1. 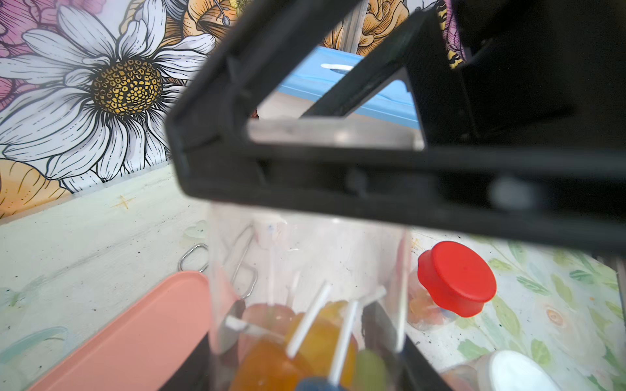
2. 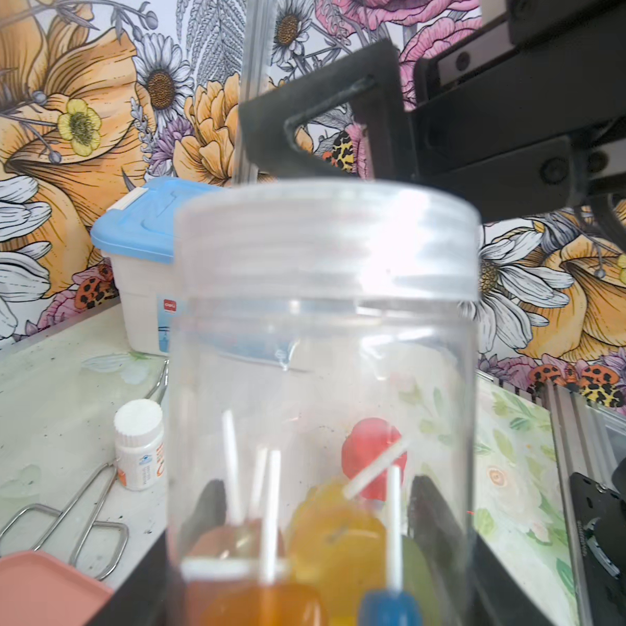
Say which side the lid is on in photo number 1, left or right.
Right
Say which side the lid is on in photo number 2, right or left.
Left
